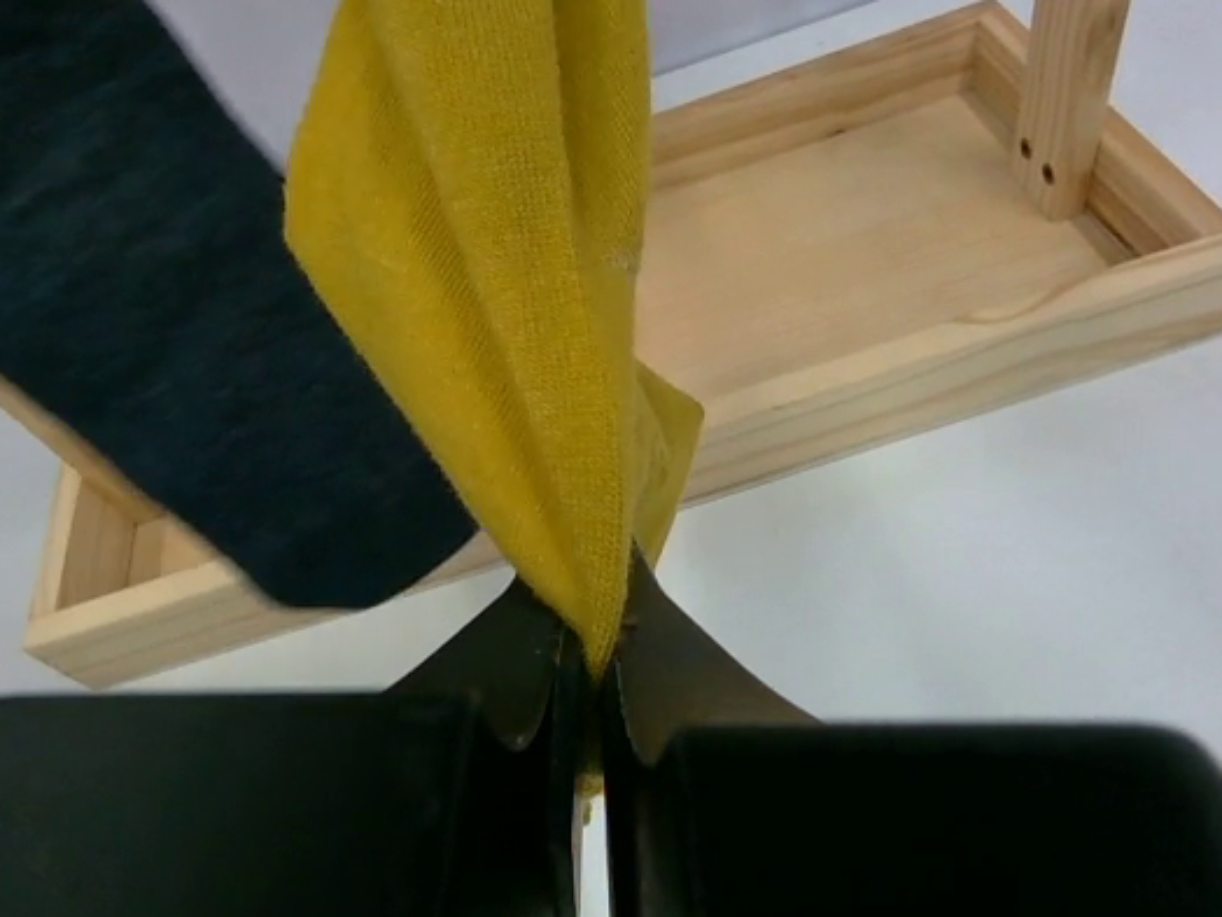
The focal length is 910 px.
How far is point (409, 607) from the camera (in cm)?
43.1
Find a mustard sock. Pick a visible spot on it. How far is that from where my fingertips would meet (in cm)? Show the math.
Where the fingertips would meet: pixel (589, 539), depth ≈ 14.9 cm
Mustard sock: pixel (504, 211), depth ≈ 9.7 cm
Forward = object depth − fingertip depth = 9.7 − 14.9 = -5.2 cm
Right of the fingertips ≈ -0.9 cm
Down from the fingertips ≈ -4.2 cm
Total distance = √(forward² + right² + down²) = √((-5.2)² + (-0.9)² + (-4.2)²) = 6.7 cm
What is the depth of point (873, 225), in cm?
50.0
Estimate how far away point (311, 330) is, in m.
0.206
